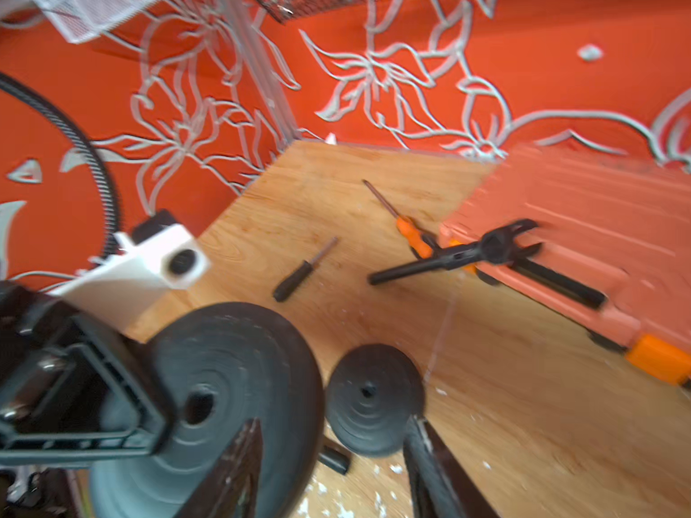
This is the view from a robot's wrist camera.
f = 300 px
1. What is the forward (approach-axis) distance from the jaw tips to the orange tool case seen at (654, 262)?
It's 7.2 inches.
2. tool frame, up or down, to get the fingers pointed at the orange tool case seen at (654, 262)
Go down.
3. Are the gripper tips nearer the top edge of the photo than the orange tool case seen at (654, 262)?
No.
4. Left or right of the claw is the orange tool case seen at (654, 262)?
The answer is right.
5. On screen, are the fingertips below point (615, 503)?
No.
